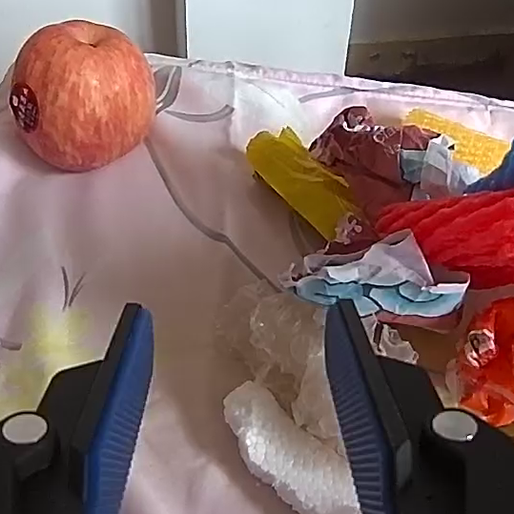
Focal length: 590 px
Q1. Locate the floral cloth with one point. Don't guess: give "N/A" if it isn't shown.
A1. (x=56, y=250)

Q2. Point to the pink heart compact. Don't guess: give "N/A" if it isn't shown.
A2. N/A

